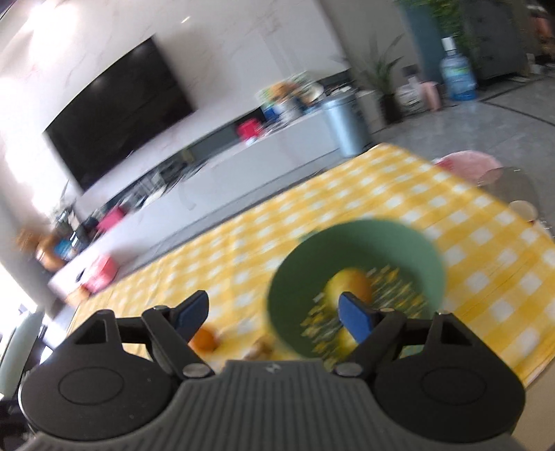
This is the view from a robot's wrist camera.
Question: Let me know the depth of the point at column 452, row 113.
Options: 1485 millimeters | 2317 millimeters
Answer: 1485 millimeters

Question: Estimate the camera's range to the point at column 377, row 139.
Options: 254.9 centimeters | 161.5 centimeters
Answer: 161.5 centimeters

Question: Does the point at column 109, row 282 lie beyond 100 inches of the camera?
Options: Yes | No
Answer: No

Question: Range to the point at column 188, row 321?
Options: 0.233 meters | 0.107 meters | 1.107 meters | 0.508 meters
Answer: 0.107 meters

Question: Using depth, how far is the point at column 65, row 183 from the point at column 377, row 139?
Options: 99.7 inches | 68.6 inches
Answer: 99.7 inches

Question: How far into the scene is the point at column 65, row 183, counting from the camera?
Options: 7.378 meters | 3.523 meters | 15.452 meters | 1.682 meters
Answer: 1.682 meters

